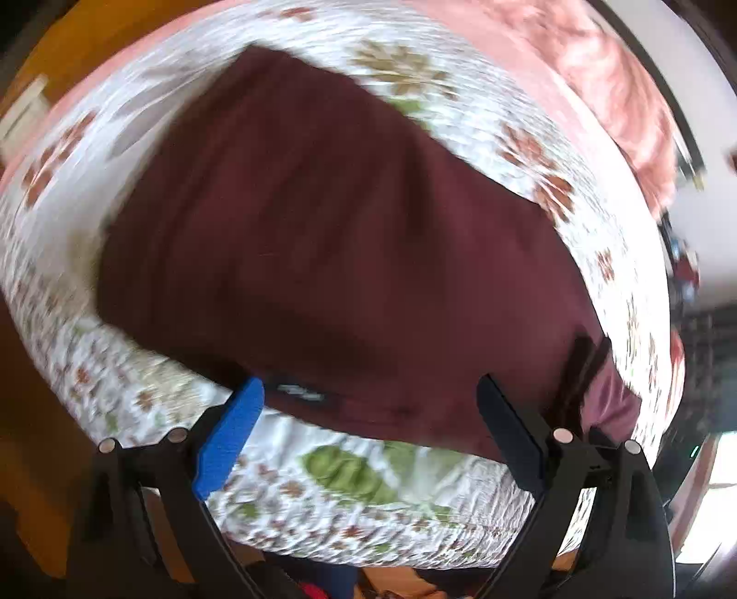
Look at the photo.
The scene depth at the spot at 301,435 is 0.154 m.
The picture puts the floral quilted bedspread at pixel 368,474 at a depth of 0.164 m.
The z-distance from the camera to the spot at 282,484 is 0.143 m.
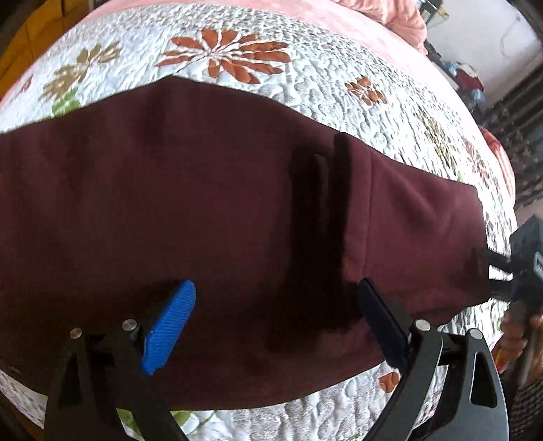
The scene depth at the floral quilt at pixel 310,73 is 0.244 m.
The picture puts the spot at 117,179 at a depth of 0.112 m.
The z-distance from the camera to the spot at 344,110 is 0.231 m.
